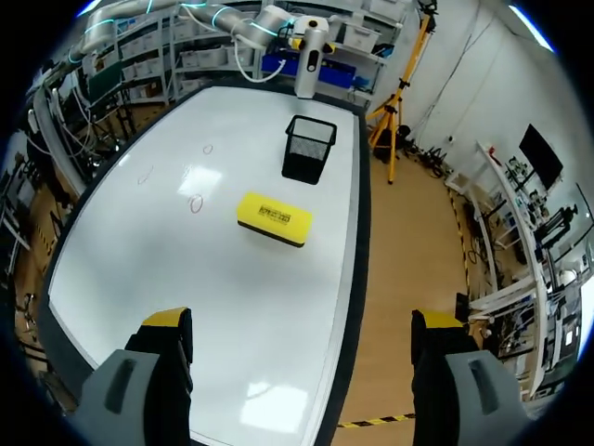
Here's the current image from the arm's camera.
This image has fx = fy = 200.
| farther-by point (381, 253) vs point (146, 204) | 99 cm |
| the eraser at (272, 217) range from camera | 28 cm |
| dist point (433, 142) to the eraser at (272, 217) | 281 cm |
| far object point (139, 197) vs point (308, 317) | point (139, 197) |
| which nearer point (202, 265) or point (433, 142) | point (202, 265) |
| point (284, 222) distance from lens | 28 cm |
